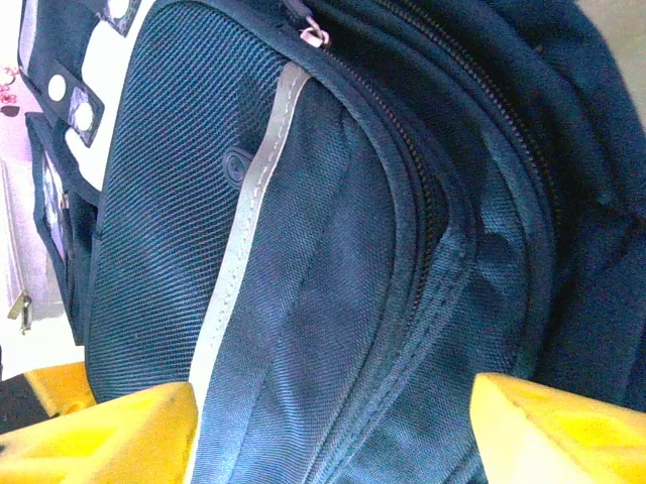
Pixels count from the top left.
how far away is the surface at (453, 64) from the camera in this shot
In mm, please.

97 mm

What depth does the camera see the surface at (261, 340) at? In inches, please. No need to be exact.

5 in

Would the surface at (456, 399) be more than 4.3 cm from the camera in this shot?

Yes

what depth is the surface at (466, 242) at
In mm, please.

94 mm

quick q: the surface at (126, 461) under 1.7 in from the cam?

No

